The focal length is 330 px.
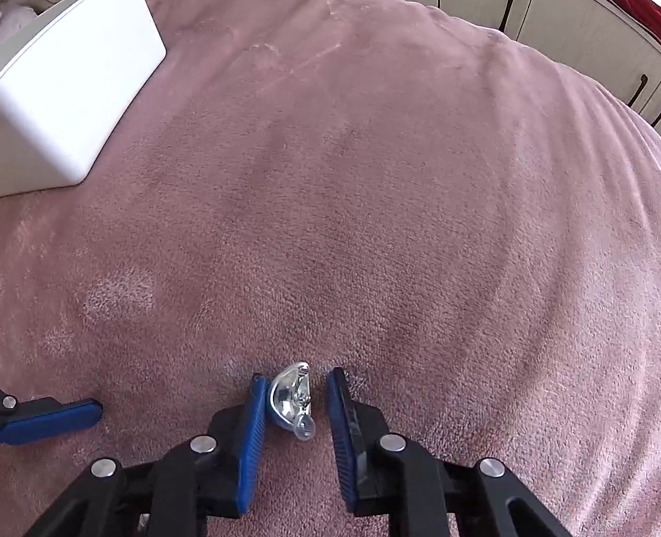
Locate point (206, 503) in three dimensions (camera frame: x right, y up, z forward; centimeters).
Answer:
(-2.7, -5.3, 5.7)

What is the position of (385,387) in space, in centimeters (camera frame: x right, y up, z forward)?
(2.1, -4.3, 11.5)

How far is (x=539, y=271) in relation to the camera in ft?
0.424

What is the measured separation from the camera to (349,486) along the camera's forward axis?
6.6 centimetres

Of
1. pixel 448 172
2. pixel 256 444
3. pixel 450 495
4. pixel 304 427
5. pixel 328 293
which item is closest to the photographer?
pixel 450 495

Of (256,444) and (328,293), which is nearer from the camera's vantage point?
(256,444)

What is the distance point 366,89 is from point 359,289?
126 mm

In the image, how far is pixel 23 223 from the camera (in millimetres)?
150

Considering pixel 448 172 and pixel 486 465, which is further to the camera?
pixel 448 172

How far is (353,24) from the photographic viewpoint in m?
0.211

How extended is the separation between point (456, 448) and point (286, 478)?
6.5 cm

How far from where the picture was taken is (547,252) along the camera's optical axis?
133 millimetres

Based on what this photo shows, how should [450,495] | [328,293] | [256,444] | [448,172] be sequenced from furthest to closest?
[448,172], [328,293], [256,444], [450,495]

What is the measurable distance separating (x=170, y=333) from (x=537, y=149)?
0.215 metres

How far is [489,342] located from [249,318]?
0.097 meters

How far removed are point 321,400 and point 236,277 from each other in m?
0.060

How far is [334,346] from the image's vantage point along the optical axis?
0.121 metres

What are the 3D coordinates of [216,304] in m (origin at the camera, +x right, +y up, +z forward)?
(-0.046, -0.014, 0.128)

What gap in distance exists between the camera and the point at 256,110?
0.172 meters

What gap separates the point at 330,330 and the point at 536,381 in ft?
0.294

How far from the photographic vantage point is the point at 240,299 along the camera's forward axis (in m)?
0.129

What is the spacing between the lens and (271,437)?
0.358ft

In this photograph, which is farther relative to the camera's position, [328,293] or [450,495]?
[328,293]
